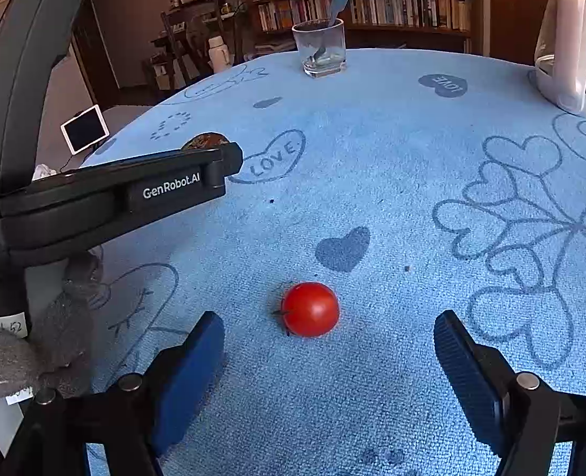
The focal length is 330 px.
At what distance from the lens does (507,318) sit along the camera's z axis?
13.5 cm

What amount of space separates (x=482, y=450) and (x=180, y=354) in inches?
4.84

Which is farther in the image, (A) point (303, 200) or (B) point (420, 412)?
(A) point (303, 200)

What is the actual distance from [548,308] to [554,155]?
0.519 ft

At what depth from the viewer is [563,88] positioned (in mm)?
221

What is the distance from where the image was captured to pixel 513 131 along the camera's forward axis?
0.780ft

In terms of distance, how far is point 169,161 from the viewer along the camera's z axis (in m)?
0.101

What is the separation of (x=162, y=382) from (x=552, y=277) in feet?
0.628

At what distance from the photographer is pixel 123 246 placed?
242 mm

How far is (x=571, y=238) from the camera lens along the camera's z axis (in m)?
0.151

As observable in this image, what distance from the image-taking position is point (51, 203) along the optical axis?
0.068 meters

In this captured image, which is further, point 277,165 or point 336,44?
point 336,44

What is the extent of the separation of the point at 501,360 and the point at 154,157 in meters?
0.122

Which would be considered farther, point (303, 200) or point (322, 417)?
point (303, 200)

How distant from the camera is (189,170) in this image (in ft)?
0.364

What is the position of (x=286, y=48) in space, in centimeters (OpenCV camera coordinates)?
(-7.8, -139.2, 212.0)

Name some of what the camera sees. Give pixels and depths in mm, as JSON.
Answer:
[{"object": "red cherry tomato", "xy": [310, 309], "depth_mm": 147}]

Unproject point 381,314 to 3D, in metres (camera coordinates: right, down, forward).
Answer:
(0.044, 0.039, 0.158)
